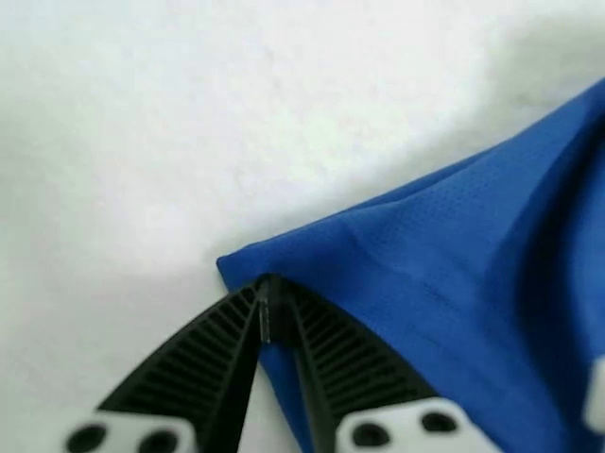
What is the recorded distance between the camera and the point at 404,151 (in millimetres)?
135

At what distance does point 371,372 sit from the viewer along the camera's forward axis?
90 millimetres

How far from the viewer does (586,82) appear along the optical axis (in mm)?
128

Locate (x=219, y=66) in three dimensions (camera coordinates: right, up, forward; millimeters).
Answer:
(-26, 52, 137)

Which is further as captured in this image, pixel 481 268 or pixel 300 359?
pixel 481 268

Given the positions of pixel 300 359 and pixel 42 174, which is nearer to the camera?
pixel 300 359

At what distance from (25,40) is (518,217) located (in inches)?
6.64

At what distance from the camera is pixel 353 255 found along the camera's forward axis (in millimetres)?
131

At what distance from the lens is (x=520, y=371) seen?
139 millimetres

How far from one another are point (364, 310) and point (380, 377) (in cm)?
4.8

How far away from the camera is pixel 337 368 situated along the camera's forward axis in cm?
9.1

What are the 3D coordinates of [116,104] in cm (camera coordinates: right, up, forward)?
(-6.1, 4.1, 14.1)

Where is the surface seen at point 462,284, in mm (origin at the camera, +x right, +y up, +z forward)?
(51, -18, 135)

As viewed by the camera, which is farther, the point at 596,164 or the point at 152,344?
the point at 152,344

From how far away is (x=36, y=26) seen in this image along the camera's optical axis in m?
0.14

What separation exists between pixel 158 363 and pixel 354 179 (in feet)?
0.26

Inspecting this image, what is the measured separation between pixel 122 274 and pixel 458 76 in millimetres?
126

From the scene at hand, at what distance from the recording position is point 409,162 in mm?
135

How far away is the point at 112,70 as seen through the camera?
141 mm

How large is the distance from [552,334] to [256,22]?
0.443 feet

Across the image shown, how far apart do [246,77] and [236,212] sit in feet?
0.14
